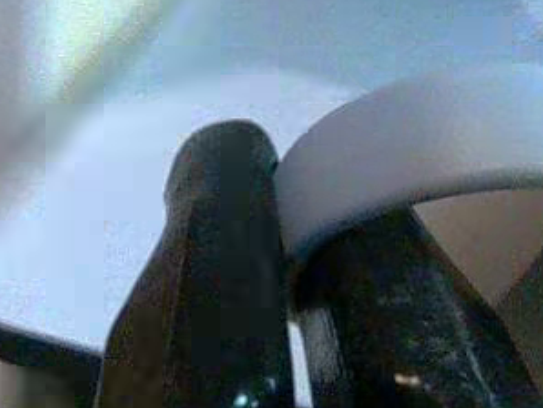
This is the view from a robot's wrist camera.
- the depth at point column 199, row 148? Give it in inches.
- 3.2in
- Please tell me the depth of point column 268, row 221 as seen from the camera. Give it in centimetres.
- 6.9cm
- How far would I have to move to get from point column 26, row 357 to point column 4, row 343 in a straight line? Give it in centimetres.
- 0.9cm
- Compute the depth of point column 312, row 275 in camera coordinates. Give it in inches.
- 2.9in
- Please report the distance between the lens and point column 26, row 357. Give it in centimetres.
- 24.3cm
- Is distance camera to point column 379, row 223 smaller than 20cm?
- yes
